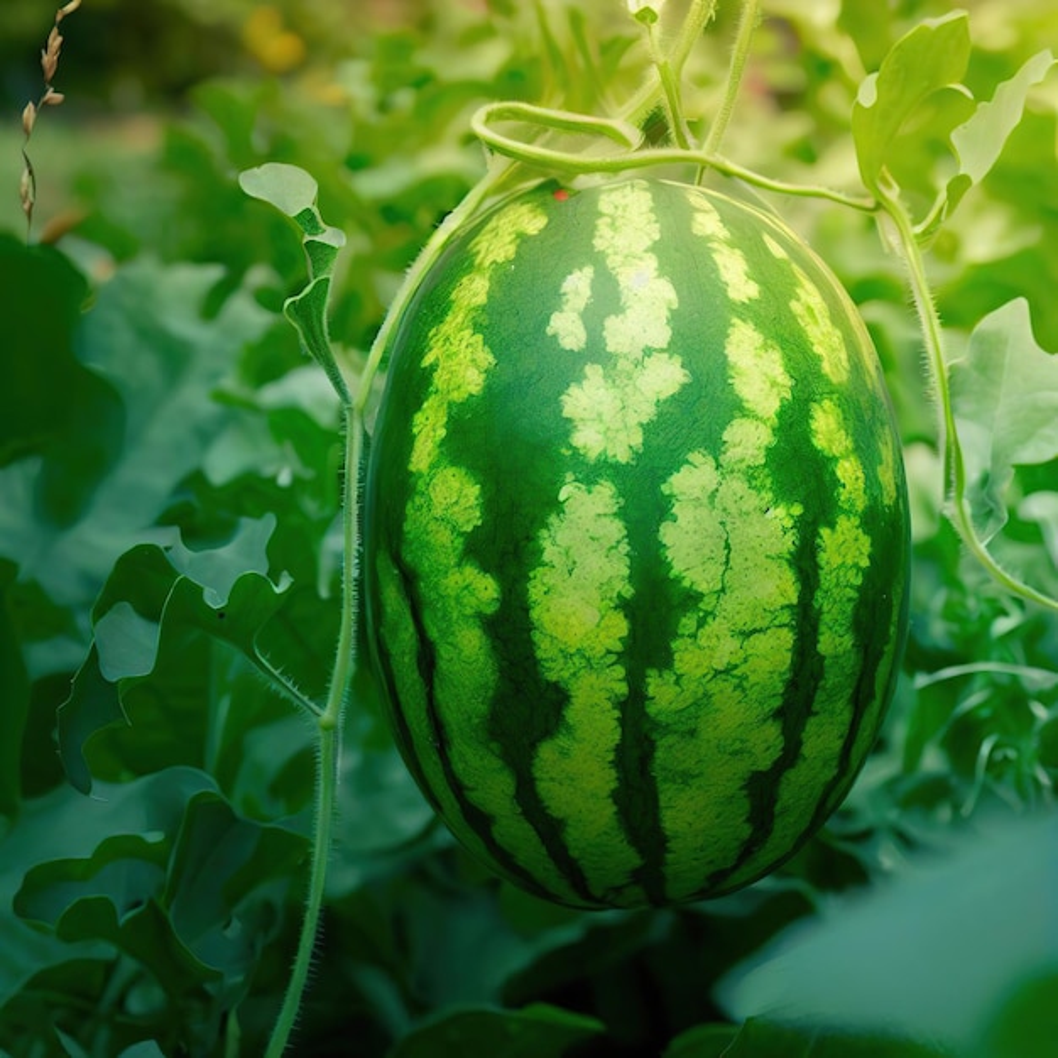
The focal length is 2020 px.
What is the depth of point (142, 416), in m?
1.038
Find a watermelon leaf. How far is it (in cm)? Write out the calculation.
Pixel: (164, 626)
Edge pixels: (59, 727), (272, 521)
Apparent size = √((272 - 59)² + (727 - 521)²) = 296 px
True size ≈ 11.2 cm
Distance = focal length · true size / apparent size = 2020 · 11.2 / 296 = 76.4 cm
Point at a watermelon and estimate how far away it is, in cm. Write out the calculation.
Pixel: (632, 539)
Edge pixels: (632, 179), (638, 905)
Apparent size = √((638 - 632)² + (905 - 179)²) = 726 px
True size ≈ 25.8 cm
Distance = focal length · true size / apparent size = 2020 · 25.8 / 726 = 71.8 cm
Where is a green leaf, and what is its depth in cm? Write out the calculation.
Pixel: (173, 893)
Edge pixels: (17, 913), (294, 872)
Apparent size = √((294 - 17)² + (913 - 872)²) = 280 px
True size ≈ 11.5 cm
Distance = focal length · true size / apparent size = 2020 · 11.5 / 280 = 83.0 cm
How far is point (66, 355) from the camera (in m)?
1.008
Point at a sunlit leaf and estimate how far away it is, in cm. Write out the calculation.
Pixel: (906, 87)
Edge pixels: (857, 158), (959, 12)
Apparent size = √((959 - 857)² + (158 - 12)²) = 178 px
True size ≈ 6.3 cm
Distance = focal length · true size / apparent size = 2020 · 6.3 / 178 = 71.5 cm
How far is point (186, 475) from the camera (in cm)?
102.7
